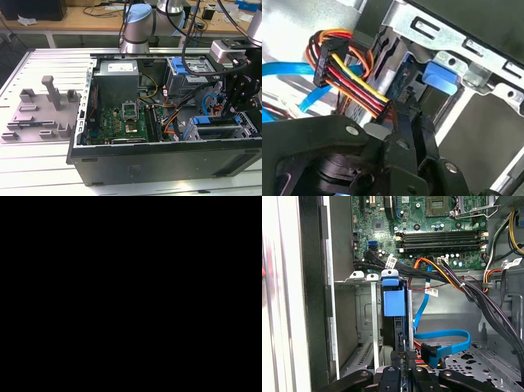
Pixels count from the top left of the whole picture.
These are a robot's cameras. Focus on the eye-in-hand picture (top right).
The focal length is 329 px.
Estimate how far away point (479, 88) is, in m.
0.163
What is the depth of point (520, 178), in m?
0.176
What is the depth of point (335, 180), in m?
0.116
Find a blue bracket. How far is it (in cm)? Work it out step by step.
Position in the image: (443, 76)
Edges: (423, 70), (458, 86)
Span in pixels = sqrt((458 - 423)**2 + (86 - 70)**2) = 38 px
Physical span ~ 1.8 cm
Distance = focal length * physical span / span in pixels = 329 * 1.8 / 38 = 15.6 cm
